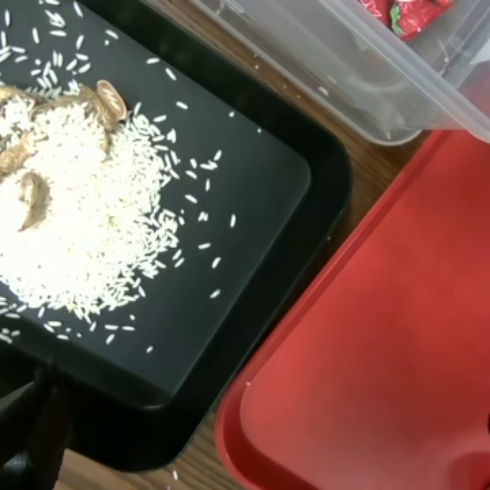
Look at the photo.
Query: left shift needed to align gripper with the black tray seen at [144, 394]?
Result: yep
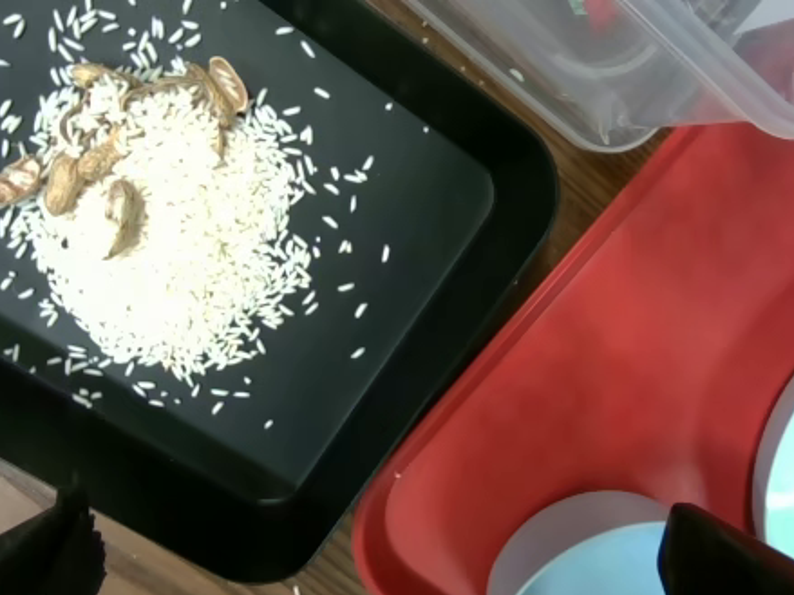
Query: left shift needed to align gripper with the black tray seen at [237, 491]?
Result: yep
